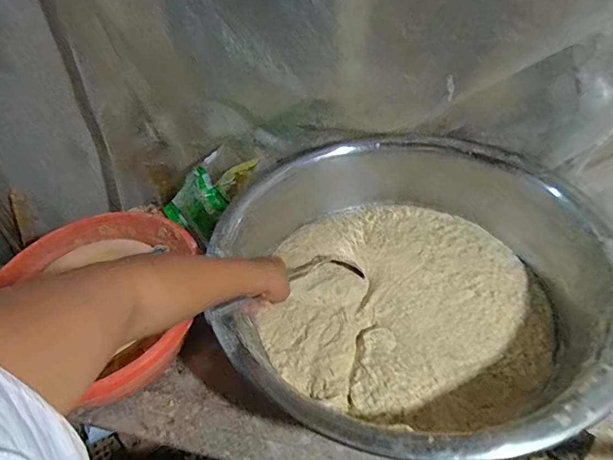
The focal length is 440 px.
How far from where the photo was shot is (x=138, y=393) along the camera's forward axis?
711 mm

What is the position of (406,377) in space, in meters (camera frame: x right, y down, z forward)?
(0.145, 0.219, 0.667)

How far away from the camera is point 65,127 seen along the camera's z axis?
3.589 feet

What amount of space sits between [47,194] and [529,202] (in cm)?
127.9

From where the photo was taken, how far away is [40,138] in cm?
112.6

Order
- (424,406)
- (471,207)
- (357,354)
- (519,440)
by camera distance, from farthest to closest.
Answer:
(471,207) → (357,354) → (424,406) → (519,440)

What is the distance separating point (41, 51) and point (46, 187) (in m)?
0.536

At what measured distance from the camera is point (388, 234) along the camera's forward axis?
87.7cm

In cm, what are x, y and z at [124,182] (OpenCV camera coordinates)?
(-48.1, -12.6, 110.2)

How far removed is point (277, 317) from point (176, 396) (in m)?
0.211

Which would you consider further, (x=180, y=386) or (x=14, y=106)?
(x=14, y=106)

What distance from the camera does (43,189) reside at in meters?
1.257

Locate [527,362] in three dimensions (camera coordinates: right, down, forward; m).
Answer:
(0.317, 0.193, 0.671)

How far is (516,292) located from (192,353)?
55.9 cm

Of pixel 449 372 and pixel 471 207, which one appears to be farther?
pixel 471 207

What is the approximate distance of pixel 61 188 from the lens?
4.142ft

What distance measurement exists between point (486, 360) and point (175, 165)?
744 mm

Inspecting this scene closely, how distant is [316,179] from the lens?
2.958ft

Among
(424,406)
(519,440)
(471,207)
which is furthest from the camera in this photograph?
(471,207)

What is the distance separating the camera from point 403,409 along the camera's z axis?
630mm

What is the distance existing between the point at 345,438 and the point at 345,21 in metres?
0.660

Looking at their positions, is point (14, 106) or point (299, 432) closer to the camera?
point (299, 432)

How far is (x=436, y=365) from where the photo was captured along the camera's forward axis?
0.682 metres
